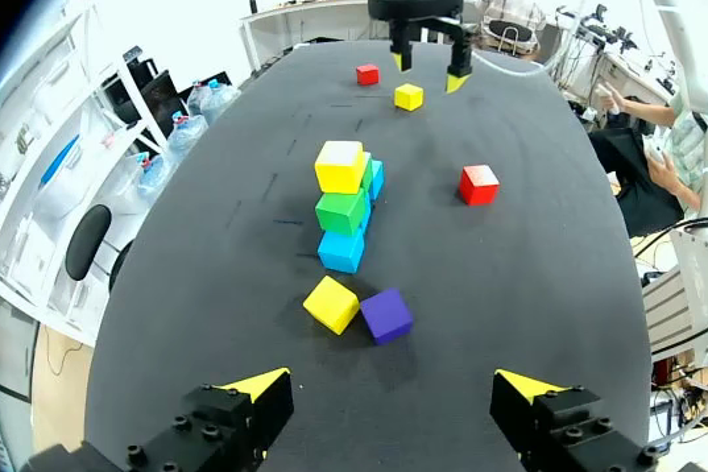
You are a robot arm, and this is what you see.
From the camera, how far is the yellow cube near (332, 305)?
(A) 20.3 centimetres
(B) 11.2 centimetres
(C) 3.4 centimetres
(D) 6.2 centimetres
(A)
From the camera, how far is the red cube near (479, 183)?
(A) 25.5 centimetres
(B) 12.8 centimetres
(A)
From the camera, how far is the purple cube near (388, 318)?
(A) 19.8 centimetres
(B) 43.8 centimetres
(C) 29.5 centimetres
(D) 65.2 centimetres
(A)
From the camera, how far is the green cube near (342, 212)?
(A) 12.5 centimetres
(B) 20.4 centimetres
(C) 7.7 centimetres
(B)
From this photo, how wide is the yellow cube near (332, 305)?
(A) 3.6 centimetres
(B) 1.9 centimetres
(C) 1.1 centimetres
(A)
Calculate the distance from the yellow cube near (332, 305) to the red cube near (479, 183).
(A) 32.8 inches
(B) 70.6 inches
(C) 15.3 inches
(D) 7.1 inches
(D)
